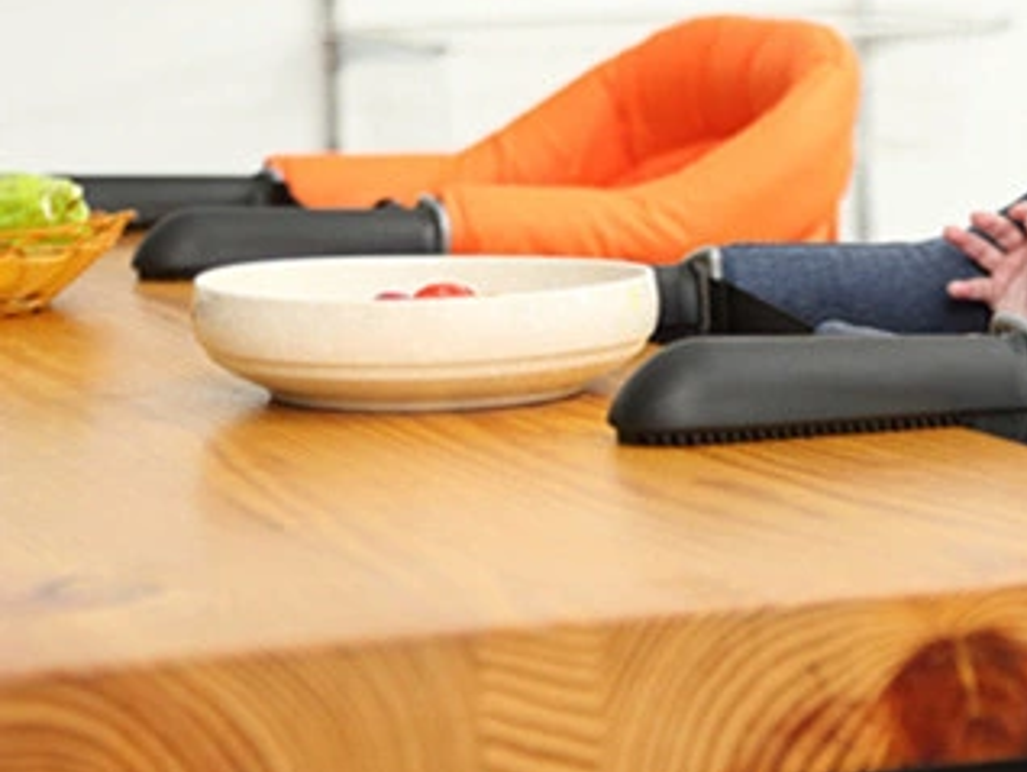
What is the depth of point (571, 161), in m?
3.007
